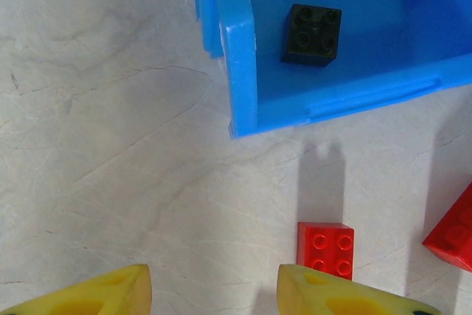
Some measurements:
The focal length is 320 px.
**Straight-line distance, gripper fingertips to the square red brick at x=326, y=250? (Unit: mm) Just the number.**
130

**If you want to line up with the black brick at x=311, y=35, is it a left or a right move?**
right

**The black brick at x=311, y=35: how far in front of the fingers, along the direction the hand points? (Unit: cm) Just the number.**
14.7

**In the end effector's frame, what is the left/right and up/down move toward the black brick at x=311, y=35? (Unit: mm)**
64 to the right / 58 up

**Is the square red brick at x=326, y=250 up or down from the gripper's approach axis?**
down

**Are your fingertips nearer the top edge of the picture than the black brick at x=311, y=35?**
no

